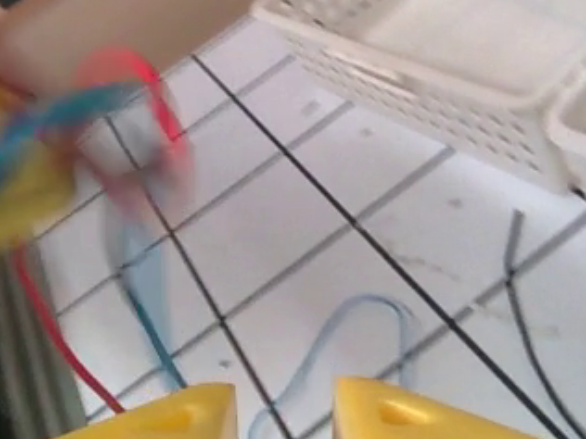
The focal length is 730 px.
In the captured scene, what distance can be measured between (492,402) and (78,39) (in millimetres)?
532

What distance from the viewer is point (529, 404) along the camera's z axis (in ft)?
1.11

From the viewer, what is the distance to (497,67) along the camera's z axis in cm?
48.5

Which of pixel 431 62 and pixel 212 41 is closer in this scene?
pixel 431 62

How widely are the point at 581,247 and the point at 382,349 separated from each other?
0.11 meters

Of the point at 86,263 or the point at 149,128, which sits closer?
the point at 86,263

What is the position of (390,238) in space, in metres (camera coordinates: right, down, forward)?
(0.057, 0.010, 0.435)

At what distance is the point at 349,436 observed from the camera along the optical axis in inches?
3.06

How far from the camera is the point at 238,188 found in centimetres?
52.5

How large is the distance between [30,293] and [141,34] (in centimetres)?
30.4

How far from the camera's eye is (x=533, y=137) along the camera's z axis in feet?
1.20

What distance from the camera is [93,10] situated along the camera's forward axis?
0.69 m

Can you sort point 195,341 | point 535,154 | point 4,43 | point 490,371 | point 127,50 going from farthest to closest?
1. point 127,50
2. point 4,43
3. point 195,341
4. point 535,154
5. point 490,371

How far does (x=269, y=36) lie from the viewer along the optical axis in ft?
2.12

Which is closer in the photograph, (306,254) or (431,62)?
(306,254)

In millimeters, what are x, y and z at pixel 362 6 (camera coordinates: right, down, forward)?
(55, -170, 572)

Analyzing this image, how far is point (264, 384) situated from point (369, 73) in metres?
0.20

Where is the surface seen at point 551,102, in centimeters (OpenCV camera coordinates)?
(12.0, -5.4, 33.8)

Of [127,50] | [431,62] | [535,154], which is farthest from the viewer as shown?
[127,50]

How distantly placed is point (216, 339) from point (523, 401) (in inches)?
7.13

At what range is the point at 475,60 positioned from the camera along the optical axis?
1.640ft

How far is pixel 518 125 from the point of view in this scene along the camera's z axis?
0.36 m
